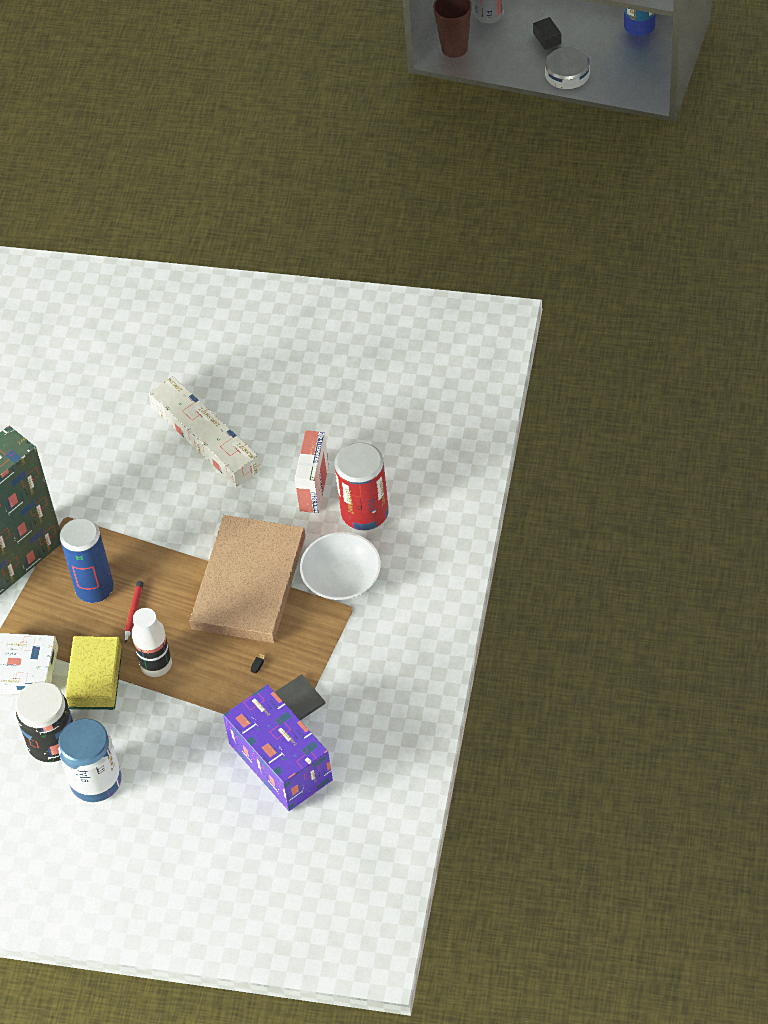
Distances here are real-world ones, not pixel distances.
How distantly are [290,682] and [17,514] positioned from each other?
428 mm

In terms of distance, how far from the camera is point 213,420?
3.643 metres

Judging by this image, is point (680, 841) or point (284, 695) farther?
point (680, 841)

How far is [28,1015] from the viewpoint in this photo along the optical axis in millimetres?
3911

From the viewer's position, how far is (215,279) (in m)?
3.838

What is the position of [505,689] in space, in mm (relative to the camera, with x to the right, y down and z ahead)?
(196, 286, 4186)

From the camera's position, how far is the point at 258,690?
3337mm

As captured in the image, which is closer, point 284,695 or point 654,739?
point 284,695

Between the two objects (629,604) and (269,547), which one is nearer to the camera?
(269,547)

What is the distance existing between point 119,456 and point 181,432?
94mm

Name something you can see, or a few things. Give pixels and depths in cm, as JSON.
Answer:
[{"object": "can", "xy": [87, 560], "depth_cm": 343.3}]

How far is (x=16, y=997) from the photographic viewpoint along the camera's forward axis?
3929 millimetres

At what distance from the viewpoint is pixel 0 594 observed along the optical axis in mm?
3537

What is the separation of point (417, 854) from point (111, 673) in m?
0.478

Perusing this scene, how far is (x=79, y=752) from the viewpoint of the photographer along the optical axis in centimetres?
326.4

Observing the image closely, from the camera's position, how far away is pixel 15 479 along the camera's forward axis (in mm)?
3407

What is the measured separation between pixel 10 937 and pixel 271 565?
61.7cm

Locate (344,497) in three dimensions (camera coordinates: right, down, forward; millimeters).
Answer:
(-53, -20, 3510)
